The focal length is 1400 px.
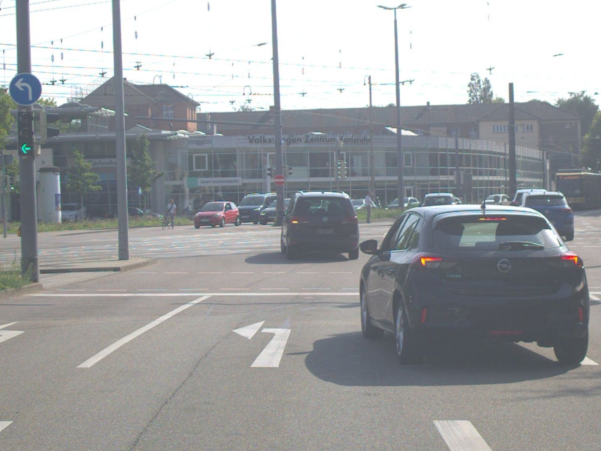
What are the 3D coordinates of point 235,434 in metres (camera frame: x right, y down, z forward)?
(-0.42, 1.33, 9.02)

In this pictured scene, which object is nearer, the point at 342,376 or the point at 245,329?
the point at 342,376

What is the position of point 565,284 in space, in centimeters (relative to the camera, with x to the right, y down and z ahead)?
(220, 48, 1164)

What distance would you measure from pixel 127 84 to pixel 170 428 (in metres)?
24.6

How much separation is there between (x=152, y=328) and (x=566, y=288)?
6062 millimetres

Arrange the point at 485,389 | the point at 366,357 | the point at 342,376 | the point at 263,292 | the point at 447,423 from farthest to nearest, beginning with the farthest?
the point at 263,292 > the point at 366,357 > the point at 342,376 > the point at 485,389 > the point at 447,423

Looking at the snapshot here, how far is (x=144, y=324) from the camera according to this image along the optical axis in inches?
667

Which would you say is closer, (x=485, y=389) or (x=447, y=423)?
(x=447, y=423)

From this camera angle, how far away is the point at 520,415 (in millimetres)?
9831

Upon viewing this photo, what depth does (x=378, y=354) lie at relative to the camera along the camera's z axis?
13.7 m

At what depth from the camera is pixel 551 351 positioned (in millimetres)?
12214

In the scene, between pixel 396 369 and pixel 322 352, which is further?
pixel 322 352

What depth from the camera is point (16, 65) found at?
25.6 metres

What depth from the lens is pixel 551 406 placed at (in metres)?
10.4

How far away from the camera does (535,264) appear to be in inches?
456

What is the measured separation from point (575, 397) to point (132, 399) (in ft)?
11.2

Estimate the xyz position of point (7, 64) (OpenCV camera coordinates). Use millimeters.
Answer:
(-5367, -2915, 25576)

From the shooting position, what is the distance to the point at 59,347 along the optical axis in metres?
14.3

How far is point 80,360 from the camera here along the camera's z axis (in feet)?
42.6

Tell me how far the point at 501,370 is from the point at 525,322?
115 centimetres

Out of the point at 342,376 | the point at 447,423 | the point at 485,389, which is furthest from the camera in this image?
the point at 342,376

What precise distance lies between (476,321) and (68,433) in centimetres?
392

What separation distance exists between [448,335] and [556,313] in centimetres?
90
